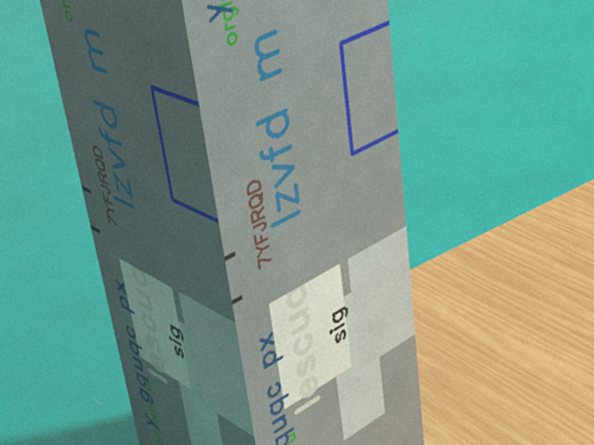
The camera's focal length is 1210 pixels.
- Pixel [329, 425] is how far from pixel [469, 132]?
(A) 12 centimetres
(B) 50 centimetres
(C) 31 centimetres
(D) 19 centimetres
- C
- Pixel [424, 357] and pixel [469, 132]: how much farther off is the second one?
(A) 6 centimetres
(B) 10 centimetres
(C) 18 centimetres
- C
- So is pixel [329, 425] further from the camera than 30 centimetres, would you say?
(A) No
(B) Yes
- B
